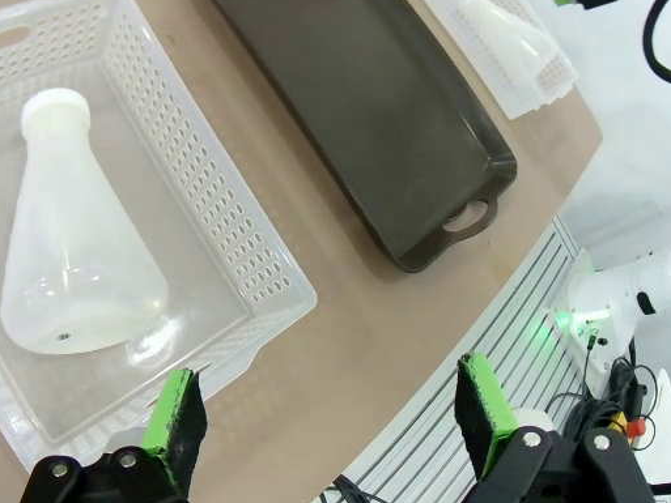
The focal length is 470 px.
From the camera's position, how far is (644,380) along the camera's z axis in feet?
3.140

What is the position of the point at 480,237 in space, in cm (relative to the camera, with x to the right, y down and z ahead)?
(17.4, -1.7, 55.0)

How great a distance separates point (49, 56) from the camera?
305mm

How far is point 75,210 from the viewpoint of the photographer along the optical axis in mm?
235

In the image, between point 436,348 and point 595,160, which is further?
point 595,160

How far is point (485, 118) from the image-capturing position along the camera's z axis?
23.21 inches

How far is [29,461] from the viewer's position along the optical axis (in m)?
0.191

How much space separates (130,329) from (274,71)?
27.6 cm

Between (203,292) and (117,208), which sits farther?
(203,292)

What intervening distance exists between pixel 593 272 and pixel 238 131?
77.9cm

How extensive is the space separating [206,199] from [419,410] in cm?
41.3

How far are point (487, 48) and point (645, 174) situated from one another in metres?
1.043

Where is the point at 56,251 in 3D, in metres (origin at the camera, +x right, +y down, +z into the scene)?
(-0.145, 0.001, 0.218)

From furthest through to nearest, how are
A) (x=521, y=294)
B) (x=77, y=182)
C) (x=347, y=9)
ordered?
(x=521, y=294) > (x=347, y=9) > (x=77, y=182)

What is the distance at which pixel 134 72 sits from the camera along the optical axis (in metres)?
0.327

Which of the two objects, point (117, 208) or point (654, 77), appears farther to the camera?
point (654, 77)

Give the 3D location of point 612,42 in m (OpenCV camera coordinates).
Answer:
(0.860, -0.630, 1.179)

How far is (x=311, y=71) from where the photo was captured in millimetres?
475

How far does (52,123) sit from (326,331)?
27.1 cm

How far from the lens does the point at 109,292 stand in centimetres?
22.6

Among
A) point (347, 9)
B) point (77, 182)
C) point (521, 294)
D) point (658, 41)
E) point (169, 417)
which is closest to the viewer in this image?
point (169, 417)

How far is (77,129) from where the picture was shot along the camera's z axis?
0.913 feet

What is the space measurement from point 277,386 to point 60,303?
0.195 meters
